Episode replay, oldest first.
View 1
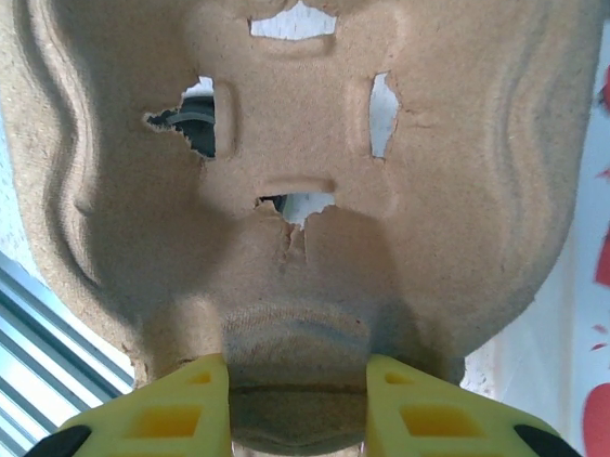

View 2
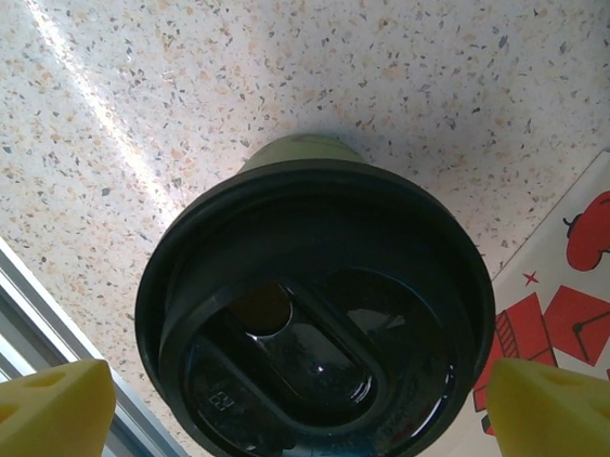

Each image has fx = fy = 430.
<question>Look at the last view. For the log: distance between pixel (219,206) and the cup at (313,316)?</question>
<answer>0.031 m</answer>
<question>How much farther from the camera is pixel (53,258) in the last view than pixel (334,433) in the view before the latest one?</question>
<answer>0.129 m</answer>
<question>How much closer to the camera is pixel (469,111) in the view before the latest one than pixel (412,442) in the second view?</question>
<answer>0.020 m</answer>
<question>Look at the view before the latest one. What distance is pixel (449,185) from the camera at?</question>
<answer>0.090 m</answer>
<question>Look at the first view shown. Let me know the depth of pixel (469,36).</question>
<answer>0.082 m</answer>
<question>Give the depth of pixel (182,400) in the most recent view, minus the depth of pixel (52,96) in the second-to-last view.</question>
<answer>0.022 m</answer>
